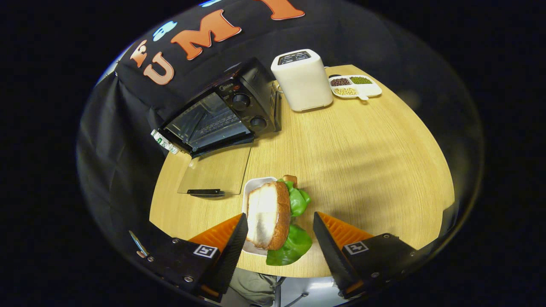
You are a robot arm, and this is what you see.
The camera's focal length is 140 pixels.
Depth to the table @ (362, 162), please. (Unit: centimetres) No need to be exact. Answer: ~22 cm
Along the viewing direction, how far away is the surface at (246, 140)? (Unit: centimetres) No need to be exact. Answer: ~34 cm
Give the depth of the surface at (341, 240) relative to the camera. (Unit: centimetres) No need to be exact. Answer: ~8 cm
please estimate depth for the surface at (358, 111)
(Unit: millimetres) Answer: ~276 mm
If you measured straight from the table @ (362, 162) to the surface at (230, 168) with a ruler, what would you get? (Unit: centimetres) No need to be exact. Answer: ~31 cm
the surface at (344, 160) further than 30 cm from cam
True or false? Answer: false
